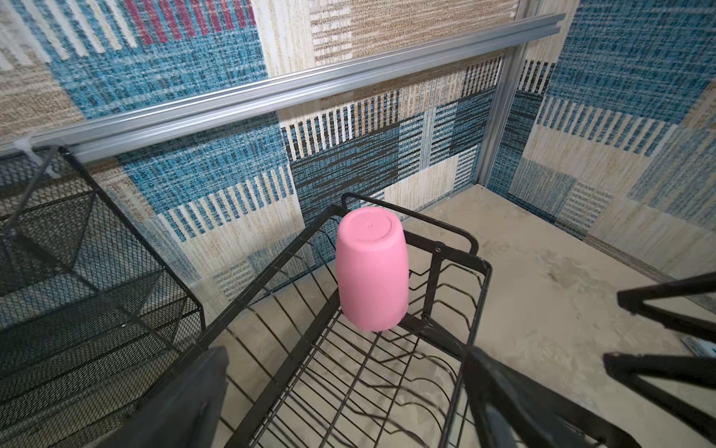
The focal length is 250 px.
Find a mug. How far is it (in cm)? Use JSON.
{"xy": [371, 248], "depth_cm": 20.7}
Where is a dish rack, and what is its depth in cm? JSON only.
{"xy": [329, 385], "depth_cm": 40.2}
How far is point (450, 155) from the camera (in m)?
0.67
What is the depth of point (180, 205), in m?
0.38
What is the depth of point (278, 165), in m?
0.43
